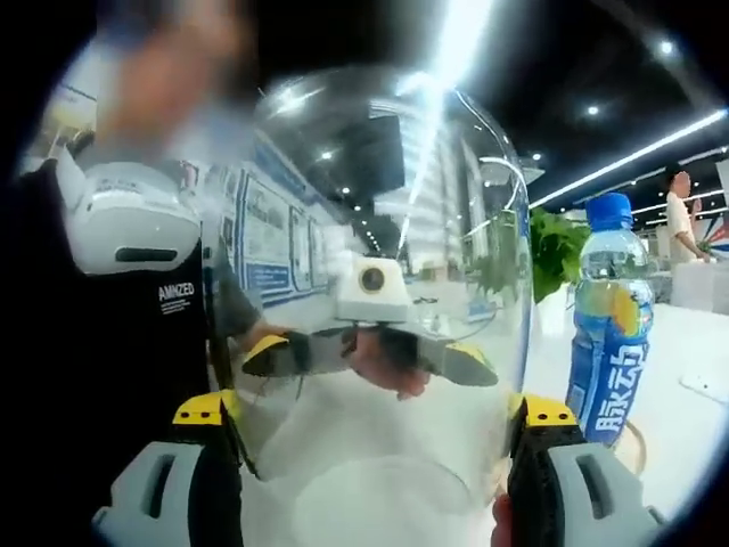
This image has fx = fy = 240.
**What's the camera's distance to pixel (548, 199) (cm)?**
386.5 cm.

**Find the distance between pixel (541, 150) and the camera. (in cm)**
249.9 cm.

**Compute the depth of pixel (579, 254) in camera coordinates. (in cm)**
36.2 cm.

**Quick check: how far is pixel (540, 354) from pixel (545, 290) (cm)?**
14.8 cm.

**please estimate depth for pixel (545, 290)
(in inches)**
17.3 in.

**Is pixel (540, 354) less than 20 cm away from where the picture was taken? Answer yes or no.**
No.

